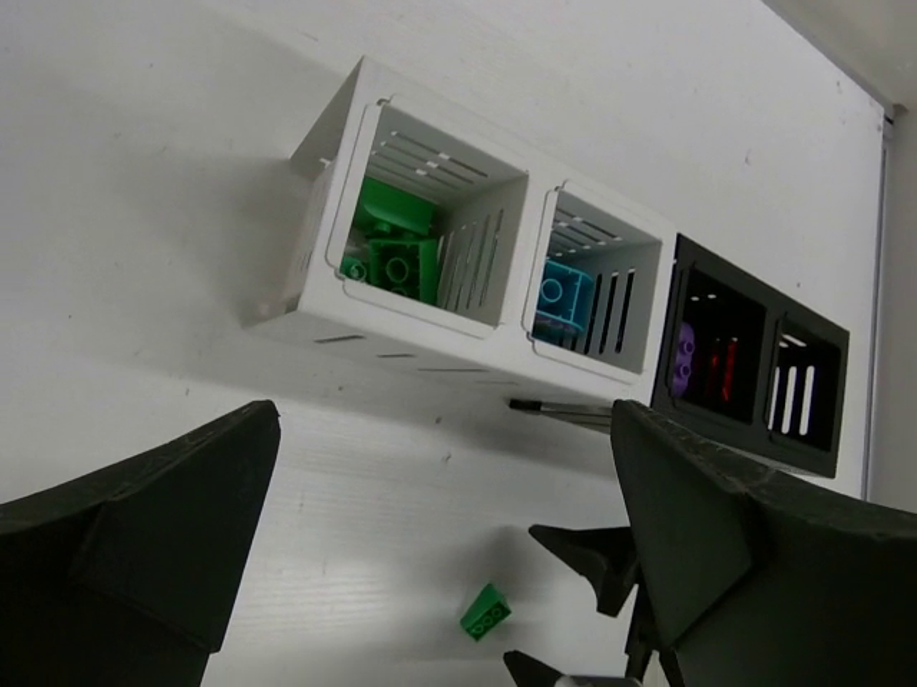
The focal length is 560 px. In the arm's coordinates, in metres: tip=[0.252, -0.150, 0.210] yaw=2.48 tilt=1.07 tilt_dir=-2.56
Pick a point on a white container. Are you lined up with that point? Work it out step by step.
White container: at (502, 193)
Where the gripper would land, going straight down: (276, 407)
Offset right in the picture ≈ 0.081 m
Offset up in the picture ≈ 0.104 m
Picture right, in the arm's axes = (cos(yaw), sin(yaw)) = (cos(2.48), sin(2.48)) = (-0.789, 0.614)
Picture up, in the arm's axes = (-sin(yaw), cos(yaw)) = (-0.614, -0.789)
Move = offset right * picture right + offset up * picture up = 0.081 * (-0.789, 0.614) + 0.104 * (-0.614, -0.789) = (-0.128, -0.032) m
Target = tip + move = (0.252, -0.150) + (-0.128, -0.032) = (0.124, -0.182) m
Distance to move = sqrt((-0.128)^2 + (-0.032)^2) = 0.132 m
Lined up (within 0.02 m)? 0.132 >= 0.02, so no
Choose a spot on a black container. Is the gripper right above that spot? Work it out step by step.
Black container: at (762, 394)
Where the gripper would land, going straight down: (276, 407)
Offset right in the picture ≈ 0.260 m
Offset up in the picture ≈ 0.006 m
Picture right, in the arm's axes = (cos(yaw), sin(yaw)) = (cos(2.48), sin(2.48)) = (-0.789, 0.614)
Picture up, in the arm's axes = (-sin(yaw), cos(yaw)) = (-0.614, -0.789)
Move = offset right * picture right + offset up * picture up = 0.260 * (-0.789, 0.614) + 0.006 * (-0.614, -0.789) = (-0.209, 0.155) m
Target = tip + move = (0.252, -0.150) + (-0.209, 0.155) = (0.043, 0.005) m
Distance to move = sqrt((-0.209)^2 + 0.155^2) = 0.260 m
Lined up (within 0.02 m)? 0.260 >= 0.02, so no
